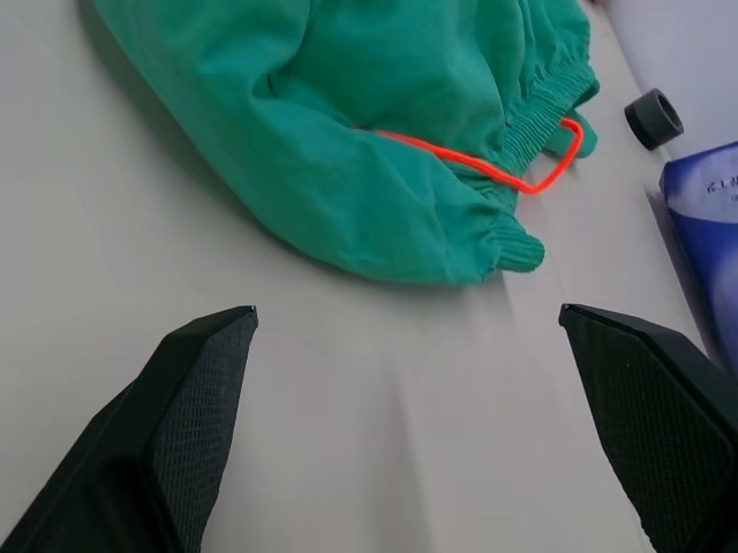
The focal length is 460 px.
Prompt: Which is farther from the spot the photo was taken from, the point at (347, 183) or the point at (450, 265)?
Options: the point at (450, 265) | the point at (347, 183)
Response: the point at (450, 265)

Prompt: Need the closer of the point at (393, 356) and the point at (509, 290) to the camera.
Options: the point at (393, 356) | the point at (509, 290)
Response: the point at (393, 356)

Prompt: The point at (288, 191) — depth?
Options: 28.7 centimeters | 106.4 centimeters | 55.3 centimeters | 14.9 centimeters
Response: 14.9 centimeters

Prompt: What's the camera depth reading for the point at (377, 53)?
Options: 24.1 centimeters | 16.7 centimeters
Response: 16.7 centimeters

Prompt: The point at (251, 219) — depth?
Options: 28.0 centimeters | 49.0 centimeters | 16.0 centimeters
Response: 16.0 centimeters

Prompt: How far do you reckon the point at (251, 219) is from the point at (450, 265)?
Options: 15.9 centimeters | 7.9 centimeters | 31.8 centimeters
Response: 7.9 centimeters

